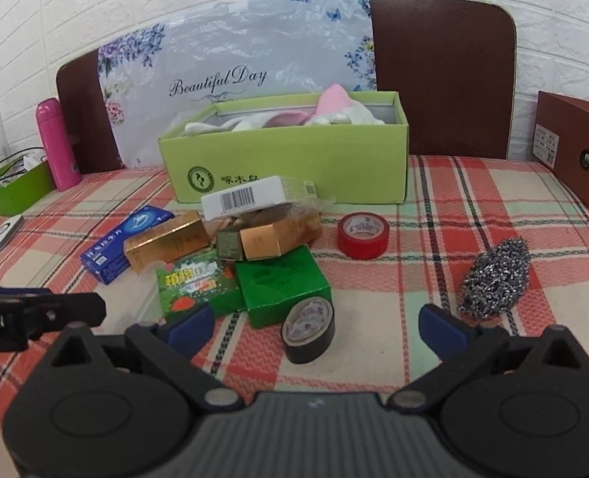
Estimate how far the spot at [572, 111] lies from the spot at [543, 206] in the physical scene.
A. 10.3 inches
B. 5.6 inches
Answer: B
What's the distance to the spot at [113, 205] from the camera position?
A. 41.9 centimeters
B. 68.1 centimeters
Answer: A
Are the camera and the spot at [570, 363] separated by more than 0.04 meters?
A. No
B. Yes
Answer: B
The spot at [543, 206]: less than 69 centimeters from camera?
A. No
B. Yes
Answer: B
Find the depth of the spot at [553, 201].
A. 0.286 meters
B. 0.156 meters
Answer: A
